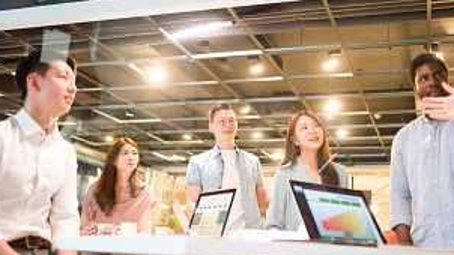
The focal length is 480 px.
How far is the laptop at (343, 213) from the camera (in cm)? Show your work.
Edge pixels: (290, 181), (386, 243)
Actual span ≈ 28.4 cm
Span in the image = sqrt((386 - 290)^2 + (243 - 181)^2) = 114 px
Distance from the camera = focal length * actual span / span in the image = 480 * 28.4 / 114 = 119.6 cm
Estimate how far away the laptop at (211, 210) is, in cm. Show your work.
Edge pixels: (187, 233), (235, 189)
Actual span ≈ 22.1 cm
Span in the image = sqrt((235 - 187)^2 + (233 - 189)^2) = 65 px
Distance from the camera = focal length * actual span / span in the image = 480 * 22.1 / 65 = 163.2 cm
